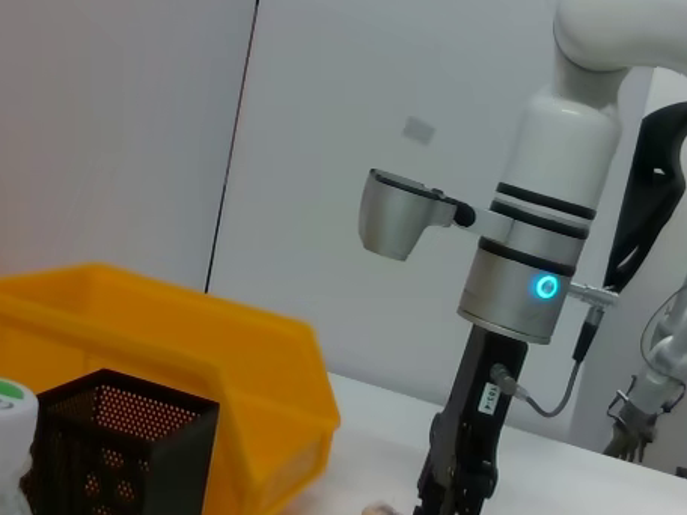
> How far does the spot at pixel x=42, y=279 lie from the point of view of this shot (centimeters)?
62.0 cm
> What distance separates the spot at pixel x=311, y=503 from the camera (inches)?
25.1 in
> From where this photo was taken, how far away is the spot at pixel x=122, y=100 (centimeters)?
76.5 cm
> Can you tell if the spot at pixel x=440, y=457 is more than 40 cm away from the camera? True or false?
True
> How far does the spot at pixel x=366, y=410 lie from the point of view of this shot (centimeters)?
85.5 cm
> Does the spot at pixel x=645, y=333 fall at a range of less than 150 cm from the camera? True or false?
False
